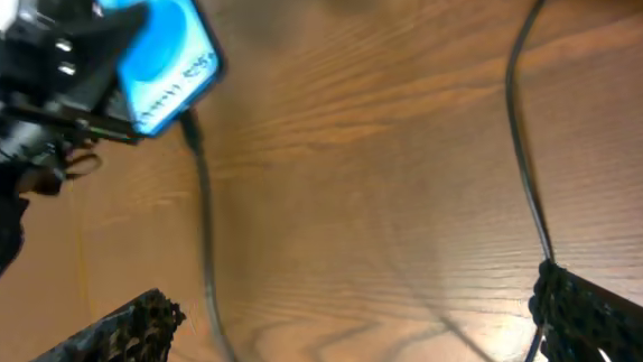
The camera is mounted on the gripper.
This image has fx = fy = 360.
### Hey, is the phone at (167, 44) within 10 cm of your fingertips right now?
No.

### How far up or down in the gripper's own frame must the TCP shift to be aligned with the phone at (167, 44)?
Up by 5.3 cm.

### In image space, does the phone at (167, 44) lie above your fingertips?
Yes.

